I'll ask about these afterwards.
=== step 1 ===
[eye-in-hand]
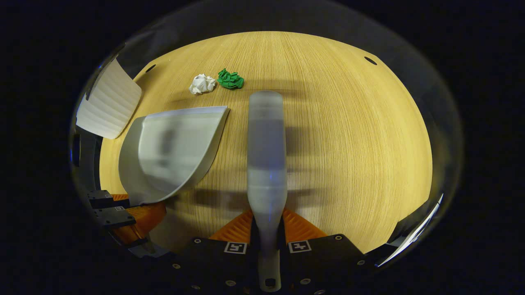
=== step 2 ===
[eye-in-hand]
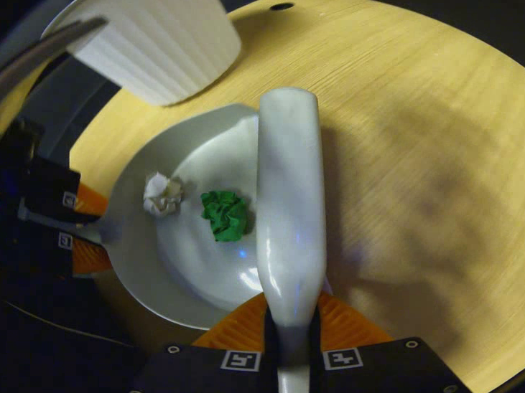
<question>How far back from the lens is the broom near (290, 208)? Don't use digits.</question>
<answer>Twelve centimetres.</answer>
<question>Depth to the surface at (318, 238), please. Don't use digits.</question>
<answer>Twelve centimetres.</answer>
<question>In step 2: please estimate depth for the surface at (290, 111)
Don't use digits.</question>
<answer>Thirteen centimetres.</answer>
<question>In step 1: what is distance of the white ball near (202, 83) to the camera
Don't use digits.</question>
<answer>Seventeen centimetres.</answer>
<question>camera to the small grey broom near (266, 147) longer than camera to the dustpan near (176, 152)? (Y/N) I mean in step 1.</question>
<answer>N.</answer>
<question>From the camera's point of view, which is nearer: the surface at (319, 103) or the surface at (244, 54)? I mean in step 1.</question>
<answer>The surface at (319, 103).</answer>
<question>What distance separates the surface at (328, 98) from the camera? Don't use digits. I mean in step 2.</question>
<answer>Twenty-one centimetres.</answer>
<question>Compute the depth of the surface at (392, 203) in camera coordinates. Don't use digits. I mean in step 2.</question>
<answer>Sixteen centimetres.</answer>
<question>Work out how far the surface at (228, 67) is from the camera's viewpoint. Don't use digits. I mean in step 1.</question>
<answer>Twenty centimetres.</answer>
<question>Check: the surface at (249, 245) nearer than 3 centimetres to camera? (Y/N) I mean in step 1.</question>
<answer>N.</answer>
